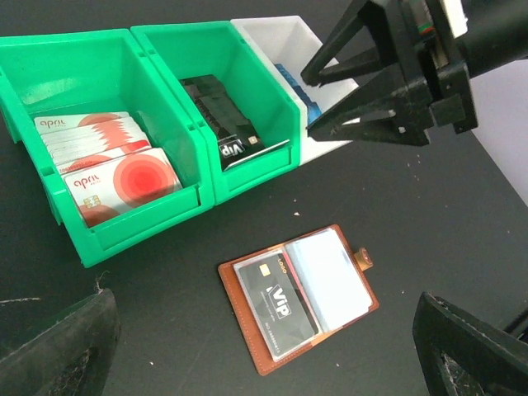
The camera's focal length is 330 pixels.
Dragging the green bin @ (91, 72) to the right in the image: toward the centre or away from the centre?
toward the centre
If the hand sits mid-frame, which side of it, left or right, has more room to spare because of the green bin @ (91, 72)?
right
